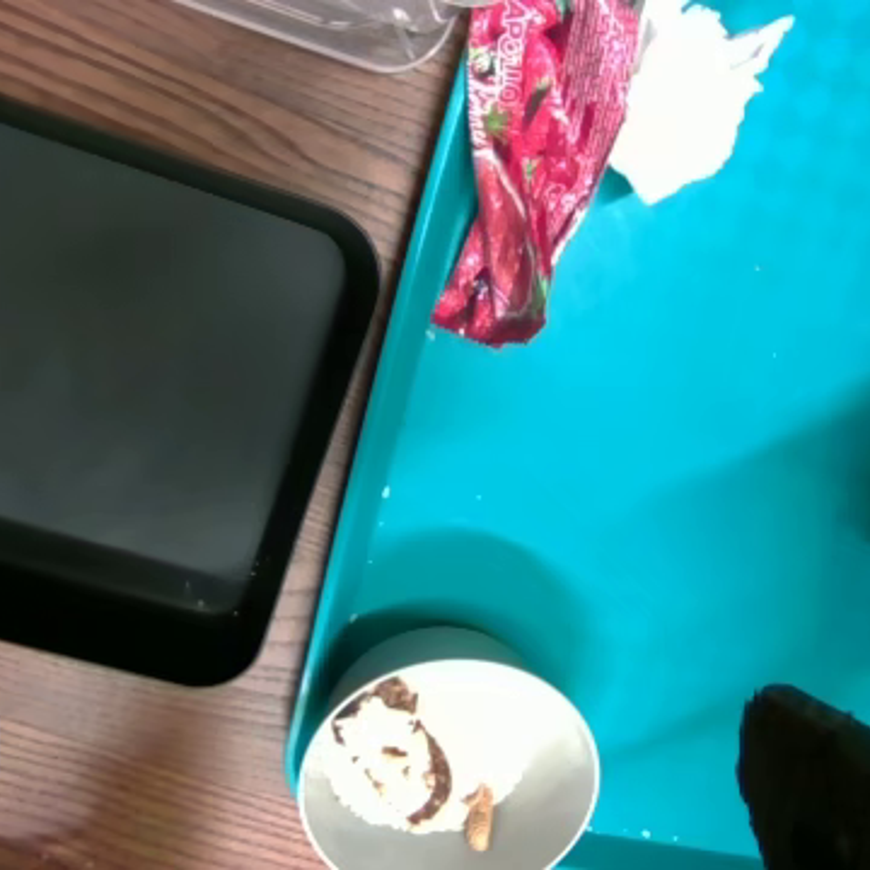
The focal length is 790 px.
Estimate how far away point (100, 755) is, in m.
0.36
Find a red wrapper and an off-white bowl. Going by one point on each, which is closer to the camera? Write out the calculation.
Red wrapper: at (552, 47), depth ~ 25.4 cm
Off-white bowl: at (445, 660), depth ~ 30.8 cm
Depths: 25.4 < 30.8
Closer: red wrapper
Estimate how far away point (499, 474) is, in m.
0.33
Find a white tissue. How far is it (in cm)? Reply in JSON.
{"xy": [692, 93], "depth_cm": 25.5}
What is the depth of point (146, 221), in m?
0.29
